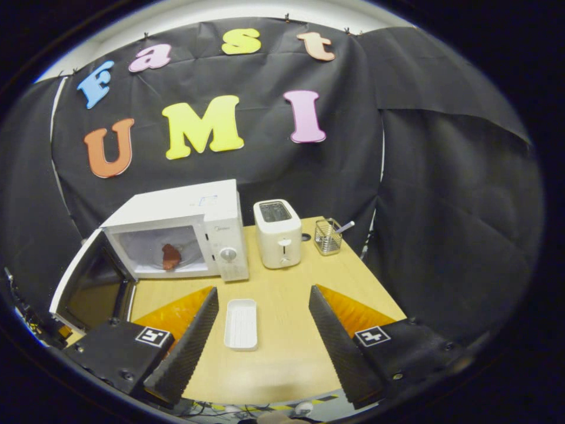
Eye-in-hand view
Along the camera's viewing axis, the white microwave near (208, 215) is 0.405 m out.
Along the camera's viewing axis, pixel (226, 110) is 0.692 m out.
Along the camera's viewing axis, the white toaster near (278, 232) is 0.506 m out.
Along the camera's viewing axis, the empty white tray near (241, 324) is 0.358 m out.
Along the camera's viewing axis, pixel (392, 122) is 0.721 m out.
